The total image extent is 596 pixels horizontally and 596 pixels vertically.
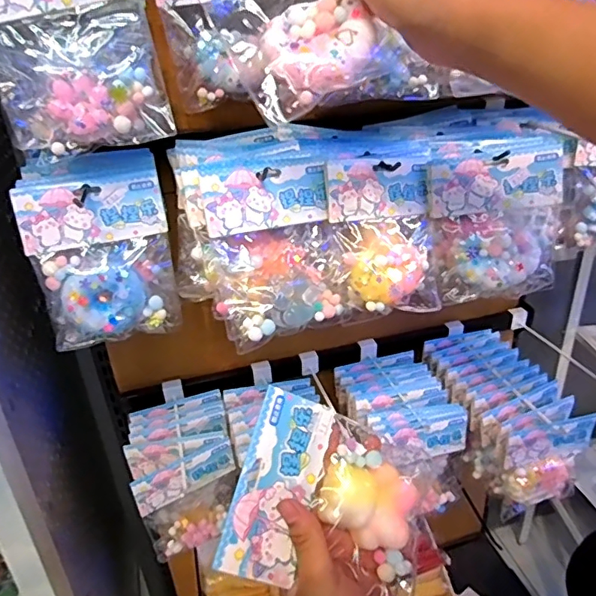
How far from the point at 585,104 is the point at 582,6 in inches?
2.29

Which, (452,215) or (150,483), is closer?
(452,215)

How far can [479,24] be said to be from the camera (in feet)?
1.089

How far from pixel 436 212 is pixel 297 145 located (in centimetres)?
16.0

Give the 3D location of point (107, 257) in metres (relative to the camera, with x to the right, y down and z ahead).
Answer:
(-0.180, -0.039, 0.488)

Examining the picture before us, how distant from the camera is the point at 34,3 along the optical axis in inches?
14.84

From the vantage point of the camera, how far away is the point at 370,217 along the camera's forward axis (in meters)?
0.508

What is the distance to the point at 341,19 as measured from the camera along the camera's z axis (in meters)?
0.364

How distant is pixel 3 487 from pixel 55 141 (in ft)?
0.998

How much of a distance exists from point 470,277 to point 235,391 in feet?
1.193

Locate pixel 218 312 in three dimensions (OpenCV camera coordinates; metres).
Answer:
(-0.077, 0.014, 0.503)

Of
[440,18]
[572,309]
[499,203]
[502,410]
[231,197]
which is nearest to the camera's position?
[440,18]

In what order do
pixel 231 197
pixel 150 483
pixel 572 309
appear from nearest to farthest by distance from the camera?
pixel 231 197, pixel 150 483, pixel 572 309

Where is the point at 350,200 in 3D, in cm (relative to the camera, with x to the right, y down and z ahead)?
(5.0, -9.4, 49.5)

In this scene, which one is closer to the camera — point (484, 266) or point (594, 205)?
point (484, 266)

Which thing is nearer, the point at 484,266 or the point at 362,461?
the point at 362,461

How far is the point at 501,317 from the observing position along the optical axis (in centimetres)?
83.9

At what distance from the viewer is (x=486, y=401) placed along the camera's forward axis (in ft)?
2.289

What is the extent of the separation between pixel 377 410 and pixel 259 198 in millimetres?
362

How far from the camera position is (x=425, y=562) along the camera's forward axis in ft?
2.971

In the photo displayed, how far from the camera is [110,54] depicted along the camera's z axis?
404 mm

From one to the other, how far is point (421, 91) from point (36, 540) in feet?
1.889

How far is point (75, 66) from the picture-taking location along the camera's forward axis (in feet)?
1.300
